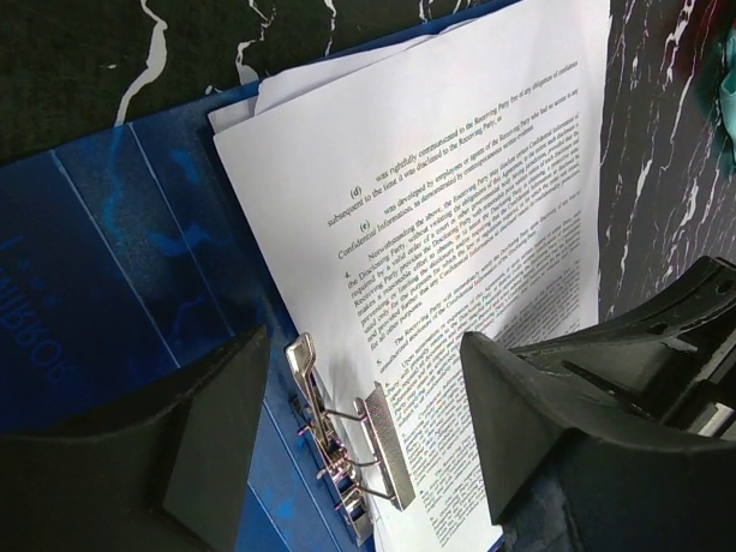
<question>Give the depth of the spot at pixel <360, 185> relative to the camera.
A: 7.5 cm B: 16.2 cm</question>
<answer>B</answer>
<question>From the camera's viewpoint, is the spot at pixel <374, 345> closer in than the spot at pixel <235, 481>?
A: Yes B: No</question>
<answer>B</answer>
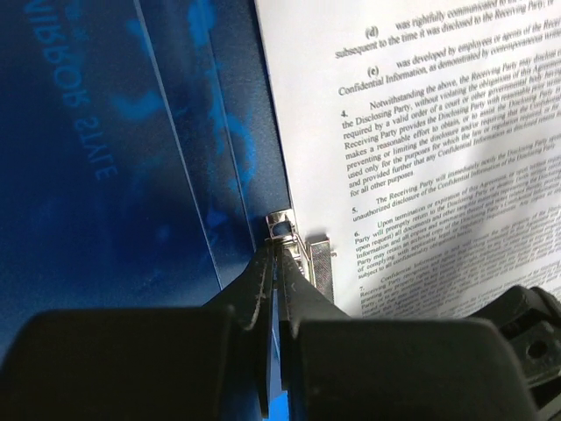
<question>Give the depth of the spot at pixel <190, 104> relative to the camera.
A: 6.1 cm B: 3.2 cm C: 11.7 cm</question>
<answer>C</answer>
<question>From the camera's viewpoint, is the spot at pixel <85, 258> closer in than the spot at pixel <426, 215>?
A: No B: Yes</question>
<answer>B</answer>
